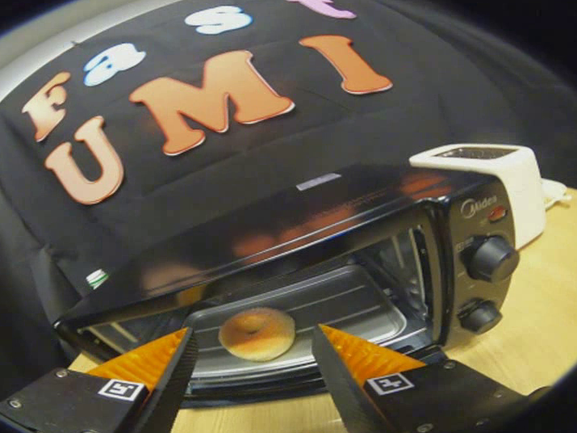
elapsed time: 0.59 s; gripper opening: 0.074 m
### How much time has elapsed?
0.59 s

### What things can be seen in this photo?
Toaster oven, bagel, tray, white appliance, cut-out letters, dark cloth, table, gripper fingers

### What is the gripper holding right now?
Nothing

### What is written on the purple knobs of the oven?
The oven's knobs are black, not purple.

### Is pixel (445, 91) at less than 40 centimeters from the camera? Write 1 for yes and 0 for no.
0

